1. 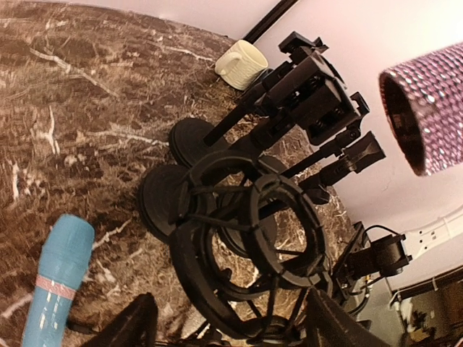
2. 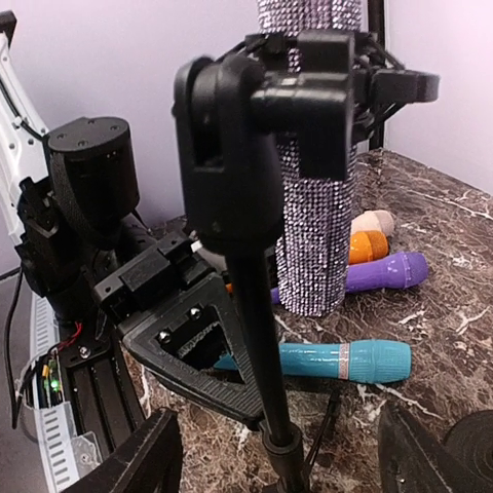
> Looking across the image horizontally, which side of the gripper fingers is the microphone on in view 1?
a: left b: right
a
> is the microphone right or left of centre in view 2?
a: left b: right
b
